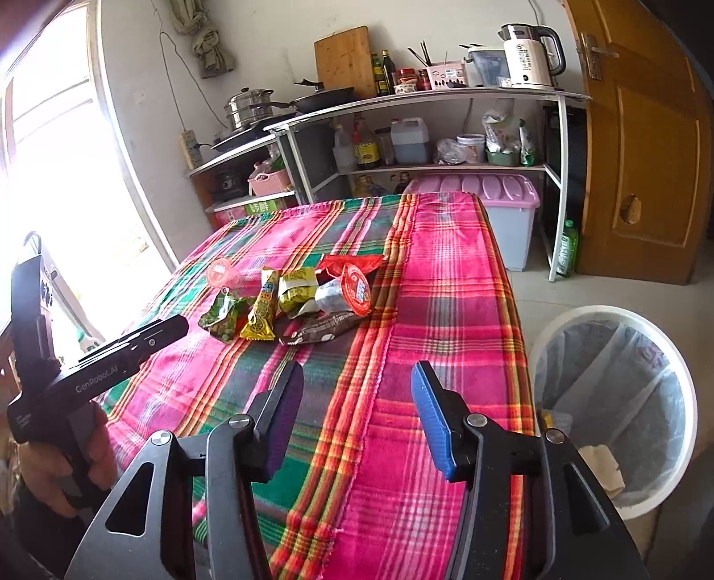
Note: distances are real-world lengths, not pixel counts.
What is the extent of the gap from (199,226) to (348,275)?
1478mm

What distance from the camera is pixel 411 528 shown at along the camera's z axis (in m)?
0.112

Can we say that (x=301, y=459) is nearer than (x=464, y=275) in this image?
Yes

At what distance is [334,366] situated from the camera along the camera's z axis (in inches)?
8.74

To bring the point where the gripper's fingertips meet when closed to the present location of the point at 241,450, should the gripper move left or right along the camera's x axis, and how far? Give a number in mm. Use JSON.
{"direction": "left", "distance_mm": 33}

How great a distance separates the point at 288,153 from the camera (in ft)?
3.185

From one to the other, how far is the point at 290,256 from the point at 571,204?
106.6 centimetres

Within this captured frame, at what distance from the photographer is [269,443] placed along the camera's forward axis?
6.9 centimetres

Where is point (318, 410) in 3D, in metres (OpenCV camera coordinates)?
(-0.027, 0.081, 0.191)

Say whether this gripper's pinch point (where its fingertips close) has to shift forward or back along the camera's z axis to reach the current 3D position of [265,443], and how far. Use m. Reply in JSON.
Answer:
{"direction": "back", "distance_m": 0.061}

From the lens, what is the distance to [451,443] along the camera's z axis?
0.223ft

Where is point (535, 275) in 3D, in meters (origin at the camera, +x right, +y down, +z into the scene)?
(0.732, -0.103, 0.943)

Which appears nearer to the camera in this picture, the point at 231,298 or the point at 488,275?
the point at 488,275

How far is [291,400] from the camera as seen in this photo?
98 mm

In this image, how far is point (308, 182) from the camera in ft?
3.500

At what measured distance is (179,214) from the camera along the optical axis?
1.219 meters

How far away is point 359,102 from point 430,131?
507 millimetres

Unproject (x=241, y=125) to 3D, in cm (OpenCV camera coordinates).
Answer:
(-54.8, -83.9, 104.2)

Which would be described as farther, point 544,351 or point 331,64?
point 331,64

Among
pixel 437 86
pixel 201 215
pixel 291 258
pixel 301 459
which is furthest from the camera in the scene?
pixel 201 215

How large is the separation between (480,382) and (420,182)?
109.7cm

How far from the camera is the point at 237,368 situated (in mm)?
243

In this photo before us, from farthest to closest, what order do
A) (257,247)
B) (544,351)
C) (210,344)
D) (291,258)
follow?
(257,247) > (291,258) > (210,344) > (544,351)

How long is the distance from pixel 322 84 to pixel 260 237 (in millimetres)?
907

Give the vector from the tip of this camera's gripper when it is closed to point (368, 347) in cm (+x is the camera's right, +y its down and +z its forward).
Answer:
(1.0, 0.3, 9.9)

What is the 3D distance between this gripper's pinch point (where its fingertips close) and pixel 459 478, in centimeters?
7.5

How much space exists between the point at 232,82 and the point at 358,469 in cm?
193.0
